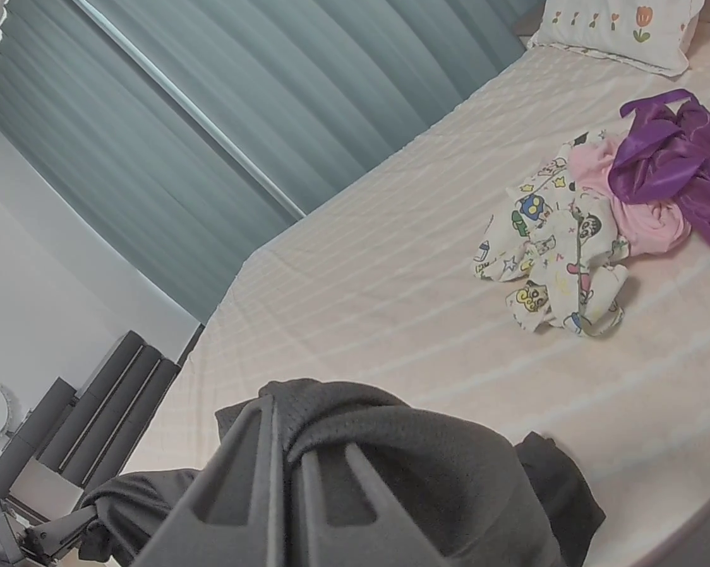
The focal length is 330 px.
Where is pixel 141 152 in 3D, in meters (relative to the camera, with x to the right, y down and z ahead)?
(-1.319, -0.803, 1.649)

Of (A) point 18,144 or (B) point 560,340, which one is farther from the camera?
(A) point 18,144

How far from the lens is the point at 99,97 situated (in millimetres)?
1390

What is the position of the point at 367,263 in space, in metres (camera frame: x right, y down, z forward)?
(0.032, -0.050, 0.840)

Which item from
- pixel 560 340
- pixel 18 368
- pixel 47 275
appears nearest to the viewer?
pixel 560 340

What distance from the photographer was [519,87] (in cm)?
85.6

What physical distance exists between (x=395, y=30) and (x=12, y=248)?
9.767ft

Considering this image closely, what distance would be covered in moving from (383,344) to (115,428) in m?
2.337

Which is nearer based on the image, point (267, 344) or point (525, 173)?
point (525, 173)

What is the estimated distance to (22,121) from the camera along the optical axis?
1.474 m

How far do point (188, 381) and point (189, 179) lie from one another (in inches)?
51.00

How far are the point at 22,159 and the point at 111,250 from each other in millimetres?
1162

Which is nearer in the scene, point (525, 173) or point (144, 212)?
point (525, 173)

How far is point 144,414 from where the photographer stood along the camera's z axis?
6.746 feet

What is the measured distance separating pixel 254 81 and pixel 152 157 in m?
0.869

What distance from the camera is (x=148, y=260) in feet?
7.549

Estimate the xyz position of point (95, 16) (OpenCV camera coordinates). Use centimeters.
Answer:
(-137.4, -147.0, 104.7)

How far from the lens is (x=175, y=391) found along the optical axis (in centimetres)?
105.9

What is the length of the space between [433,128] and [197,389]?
4.022 feet

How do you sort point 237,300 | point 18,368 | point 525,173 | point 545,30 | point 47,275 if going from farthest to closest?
point 47,275 > point 18,368 > point 237,300 > point 545,30 > point 525,173

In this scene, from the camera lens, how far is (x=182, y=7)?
1088 mm

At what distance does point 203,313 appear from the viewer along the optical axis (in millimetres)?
2654

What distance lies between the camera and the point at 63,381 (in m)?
1.637
